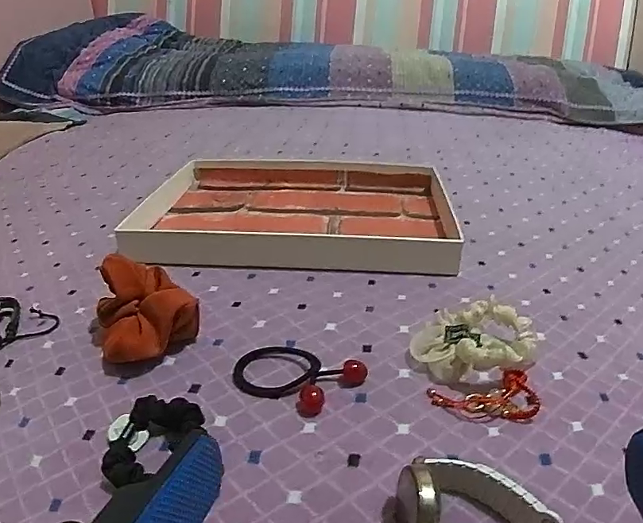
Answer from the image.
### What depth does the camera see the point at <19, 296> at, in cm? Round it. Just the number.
40

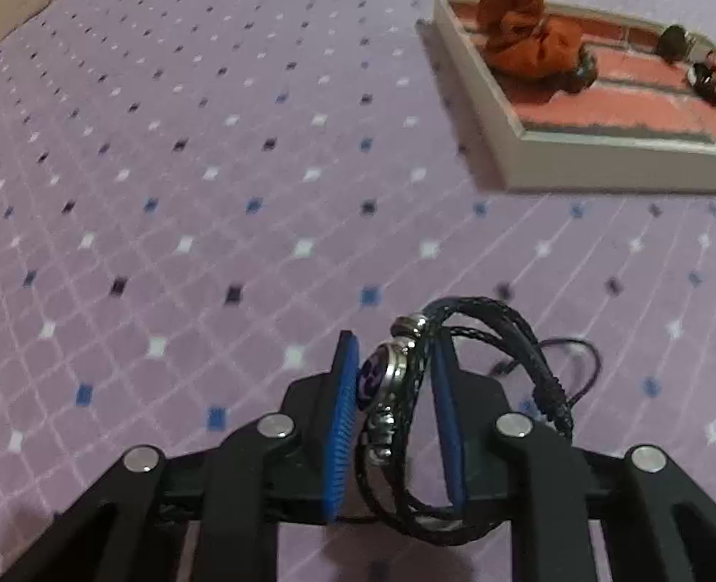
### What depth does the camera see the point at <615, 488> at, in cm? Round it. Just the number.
6

